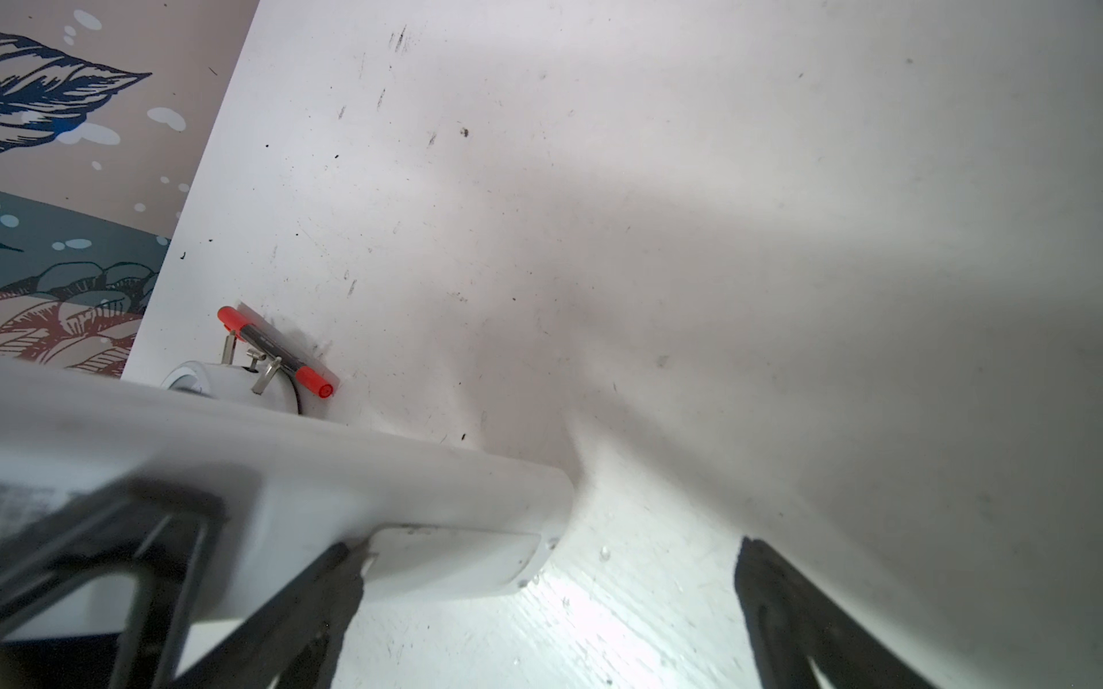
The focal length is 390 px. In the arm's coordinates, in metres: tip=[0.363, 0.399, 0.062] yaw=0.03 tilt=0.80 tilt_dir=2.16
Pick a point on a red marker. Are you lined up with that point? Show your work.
Red marker: at (235, 321)
Going straight down, the gripper lands at: (619, 509)
Error right in the image ≈ -0.272 m
Error up in the image ≈ 0.093 m
Image right, in the arm's axes = (cos(yaw), sin(yaw)) = (cos(0.03), sin(0.03)) = (1.000, 0.030)
Image up, in the arm's axes = (-sin(yaw), cos(yaw)) = (-0.030, 1.000)
Move = error right * image right + error up * image up = -0.272 * (1.000, 0.030) + 0.093 * (-0.030, 1.000) = (-0.275, 0.085) m
New position = tip + move = (0.363, 0.399) + (-0.275, 0.085) = (0.088, 0.484) m
Length of the move = sqrt((-0.275)^2 + 0.085^2) = 0.288 m
Lined up (within 0.02 m)? 0.288 >= 0.02, so no
